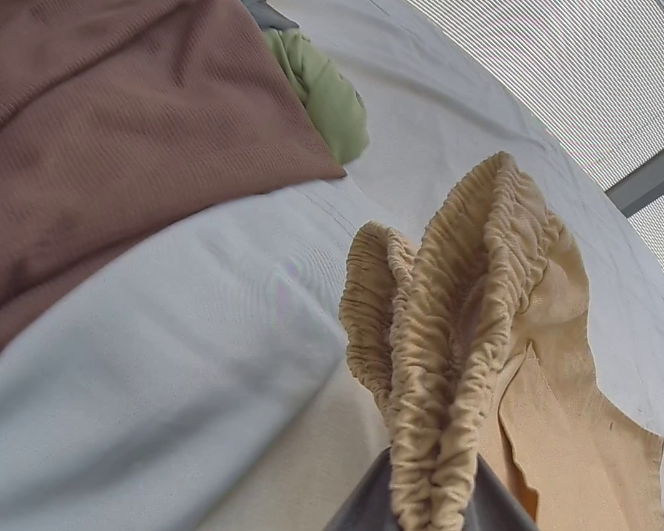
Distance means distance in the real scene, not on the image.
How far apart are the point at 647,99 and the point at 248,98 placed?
1417 millimetres

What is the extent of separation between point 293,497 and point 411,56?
584 mm

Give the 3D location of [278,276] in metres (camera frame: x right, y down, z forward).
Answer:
(-0.024, 0.005, 0.149)

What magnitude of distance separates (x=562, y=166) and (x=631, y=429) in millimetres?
697

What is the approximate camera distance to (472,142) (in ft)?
1.32

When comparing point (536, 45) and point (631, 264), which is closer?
point (631, 264)

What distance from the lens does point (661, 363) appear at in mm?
399

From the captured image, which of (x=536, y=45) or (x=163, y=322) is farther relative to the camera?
(x=536, y=45)

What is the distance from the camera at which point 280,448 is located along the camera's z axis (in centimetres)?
13.9

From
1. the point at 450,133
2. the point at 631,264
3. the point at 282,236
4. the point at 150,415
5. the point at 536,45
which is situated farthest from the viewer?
the point at 536,45

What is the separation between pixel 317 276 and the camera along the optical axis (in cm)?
16.2

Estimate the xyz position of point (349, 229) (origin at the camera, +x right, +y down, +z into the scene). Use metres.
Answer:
(0.009, -0.020, 0.182)

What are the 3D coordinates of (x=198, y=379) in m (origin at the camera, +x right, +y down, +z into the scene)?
(-0.050, 0.040, 0.115)

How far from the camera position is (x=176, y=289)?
0.12 metres

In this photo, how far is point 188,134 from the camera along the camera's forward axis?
0.498ft

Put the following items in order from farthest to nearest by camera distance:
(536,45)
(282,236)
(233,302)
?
(536,45)
(282,236)
(233,302)

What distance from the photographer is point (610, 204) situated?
0.87 metres

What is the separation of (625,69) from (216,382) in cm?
141.6

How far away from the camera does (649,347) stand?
398 mm

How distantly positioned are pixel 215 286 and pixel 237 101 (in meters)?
0.11

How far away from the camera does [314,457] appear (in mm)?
141

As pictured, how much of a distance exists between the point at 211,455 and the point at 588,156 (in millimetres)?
1488

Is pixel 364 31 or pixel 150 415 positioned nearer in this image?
pixel 150 415
